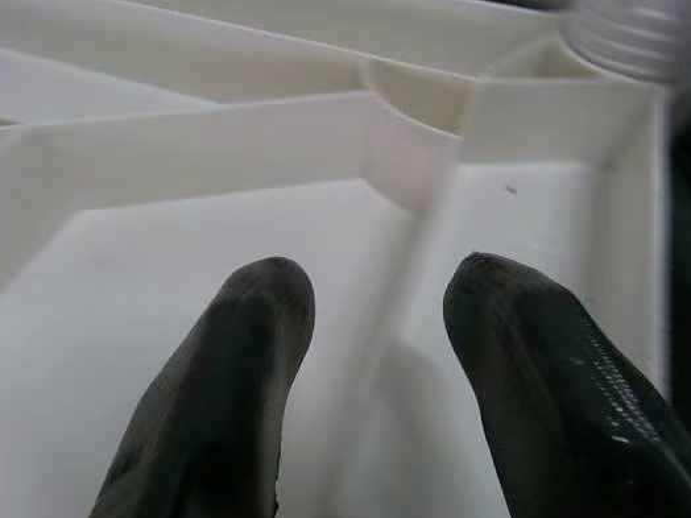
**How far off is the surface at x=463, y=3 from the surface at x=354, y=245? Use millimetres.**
I get 111 millimetres.

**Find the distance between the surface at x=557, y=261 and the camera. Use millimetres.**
It's 166 millimetres away.

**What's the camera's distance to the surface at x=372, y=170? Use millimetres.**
About 188 millimetres.

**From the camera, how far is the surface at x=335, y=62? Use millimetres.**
About 200 millimetres from the camera.

